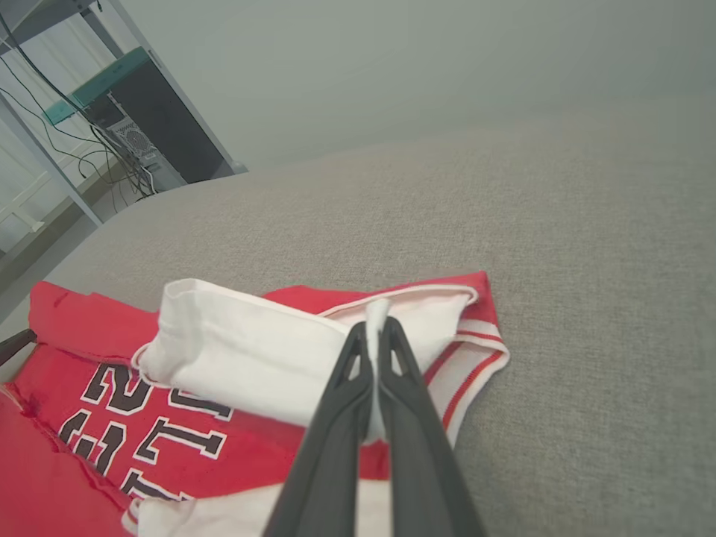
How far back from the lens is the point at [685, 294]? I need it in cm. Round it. Approximately 15 centimetres
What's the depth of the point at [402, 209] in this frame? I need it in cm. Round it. Approximately 27 centimetres
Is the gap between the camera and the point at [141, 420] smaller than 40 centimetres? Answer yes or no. Yes
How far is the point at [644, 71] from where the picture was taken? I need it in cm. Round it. Approximately 43 centimetres
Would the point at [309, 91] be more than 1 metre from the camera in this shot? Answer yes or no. No
